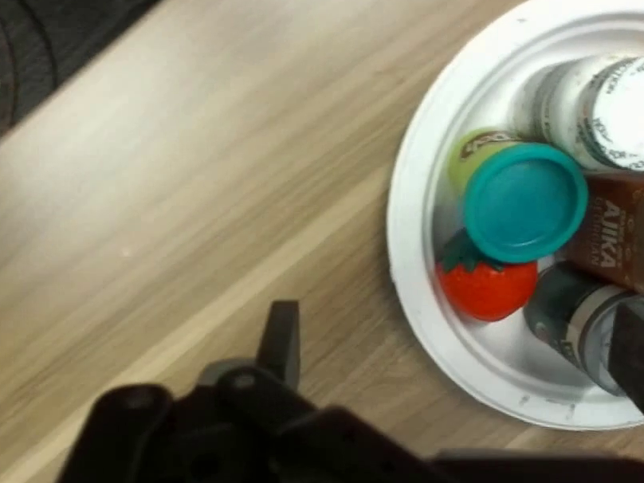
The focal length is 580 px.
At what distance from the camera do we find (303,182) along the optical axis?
0.927 ft

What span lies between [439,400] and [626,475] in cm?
22.4

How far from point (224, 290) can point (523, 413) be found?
16.3 cm

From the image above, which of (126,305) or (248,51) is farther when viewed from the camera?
(126,305)

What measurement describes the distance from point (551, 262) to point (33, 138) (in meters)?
0.26

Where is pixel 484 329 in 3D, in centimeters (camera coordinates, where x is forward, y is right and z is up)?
(29.8, 8.4, -4.5)

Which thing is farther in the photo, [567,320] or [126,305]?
[126,305]

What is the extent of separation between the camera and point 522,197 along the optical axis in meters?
0.23

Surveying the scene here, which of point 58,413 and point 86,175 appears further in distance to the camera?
point 58,413

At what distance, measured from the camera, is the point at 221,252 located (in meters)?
0.29

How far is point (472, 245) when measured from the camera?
0.833 feet

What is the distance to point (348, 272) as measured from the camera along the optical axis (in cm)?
29.2

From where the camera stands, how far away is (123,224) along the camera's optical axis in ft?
0.93

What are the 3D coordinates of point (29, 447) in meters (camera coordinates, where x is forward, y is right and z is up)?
(0.302, -0.147, -0.104)

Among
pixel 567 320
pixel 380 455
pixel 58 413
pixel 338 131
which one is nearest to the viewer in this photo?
pixel 380 455

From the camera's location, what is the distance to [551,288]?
0.28 metres

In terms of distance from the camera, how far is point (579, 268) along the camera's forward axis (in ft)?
0.89

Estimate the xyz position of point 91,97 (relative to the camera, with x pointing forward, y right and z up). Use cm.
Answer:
(27.0, -10.4, 6.5)

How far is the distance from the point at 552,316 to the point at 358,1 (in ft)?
0.56

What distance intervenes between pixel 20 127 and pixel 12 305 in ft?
0.28

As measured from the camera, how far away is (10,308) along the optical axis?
0.944ft

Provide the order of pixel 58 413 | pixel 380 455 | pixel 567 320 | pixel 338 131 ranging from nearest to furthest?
pixel 380 455, pixel 567 320, pixel 338 131, pixel 58 413

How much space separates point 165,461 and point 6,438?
0.24 m
